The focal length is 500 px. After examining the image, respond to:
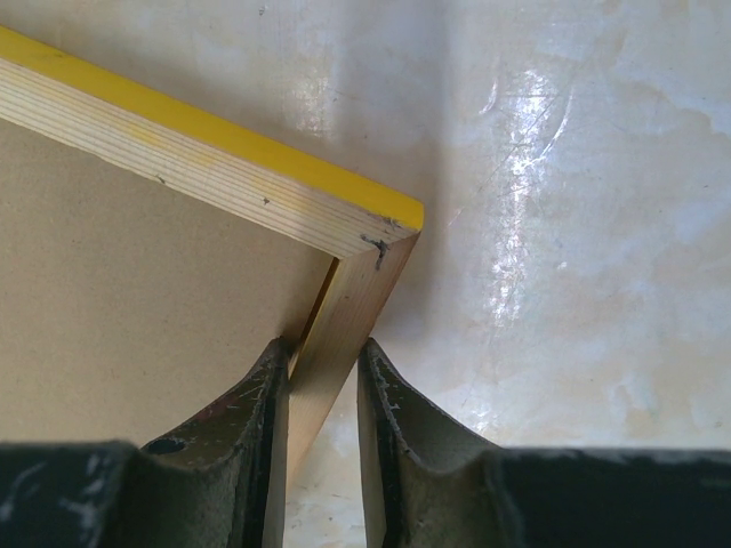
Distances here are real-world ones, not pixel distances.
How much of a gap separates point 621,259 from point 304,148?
0.088 metres

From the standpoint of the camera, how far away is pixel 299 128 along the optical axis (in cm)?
12.5

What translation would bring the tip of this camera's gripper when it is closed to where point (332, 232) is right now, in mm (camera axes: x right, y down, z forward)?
(3, -32, -25)

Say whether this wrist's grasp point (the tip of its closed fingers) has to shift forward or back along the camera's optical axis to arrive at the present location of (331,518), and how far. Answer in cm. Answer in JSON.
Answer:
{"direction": "forward", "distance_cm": 4.2}

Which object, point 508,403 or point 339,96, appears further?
point 508,403

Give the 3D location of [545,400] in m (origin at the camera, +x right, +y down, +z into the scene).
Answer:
(0.056, 0.040, 0.158)

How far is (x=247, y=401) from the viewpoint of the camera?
9.4 centimetres

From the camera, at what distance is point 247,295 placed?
151 mm

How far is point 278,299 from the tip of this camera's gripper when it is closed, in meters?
0.021

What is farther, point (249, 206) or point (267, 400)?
point (249, 206)

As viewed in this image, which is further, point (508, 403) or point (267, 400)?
point (508, 403)

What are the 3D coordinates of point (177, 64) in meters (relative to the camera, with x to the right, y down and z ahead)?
(-0.047, -0.052, 0.120)

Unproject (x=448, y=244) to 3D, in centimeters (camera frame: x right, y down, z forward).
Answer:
(2.2, -0.8, 13.6)

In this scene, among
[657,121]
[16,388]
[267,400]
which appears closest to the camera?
[267,400]

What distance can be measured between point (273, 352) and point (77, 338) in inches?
3.09

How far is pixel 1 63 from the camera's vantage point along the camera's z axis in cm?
11.2

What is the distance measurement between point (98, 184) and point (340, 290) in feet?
0.256

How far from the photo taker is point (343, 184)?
0.124 metres

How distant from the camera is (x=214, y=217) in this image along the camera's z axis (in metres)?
0.140

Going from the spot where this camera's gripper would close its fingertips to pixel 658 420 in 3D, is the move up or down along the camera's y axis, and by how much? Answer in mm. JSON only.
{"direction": "down", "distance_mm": 24}

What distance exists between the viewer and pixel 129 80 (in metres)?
0.123

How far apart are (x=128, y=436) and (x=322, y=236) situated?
124 mm

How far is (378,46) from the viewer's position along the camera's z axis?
11.4cm

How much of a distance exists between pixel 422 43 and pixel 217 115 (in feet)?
0.176

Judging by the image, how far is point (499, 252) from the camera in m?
0.136

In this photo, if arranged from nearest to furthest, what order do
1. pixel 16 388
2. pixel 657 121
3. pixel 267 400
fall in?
pixel 267 400 → pixel 657 121 → pixel 16 388

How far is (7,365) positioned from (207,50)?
0.142 metres
